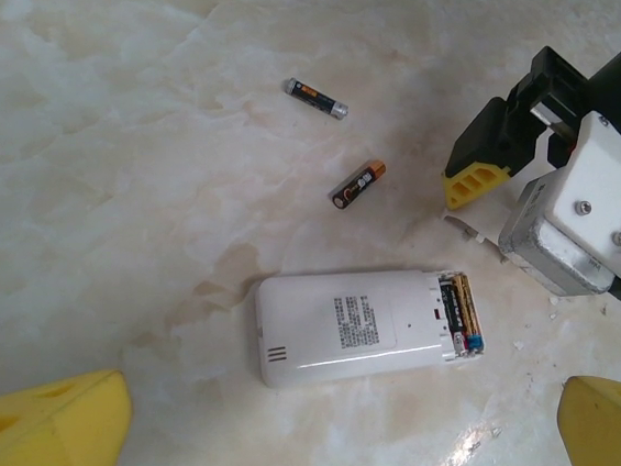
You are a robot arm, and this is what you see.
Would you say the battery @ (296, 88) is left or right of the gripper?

Left.

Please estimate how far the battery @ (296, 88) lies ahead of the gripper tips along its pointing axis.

22.6 cm.

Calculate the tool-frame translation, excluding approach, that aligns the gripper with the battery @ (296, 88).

Left: 3.2 cm, then up: 3.6 cm.

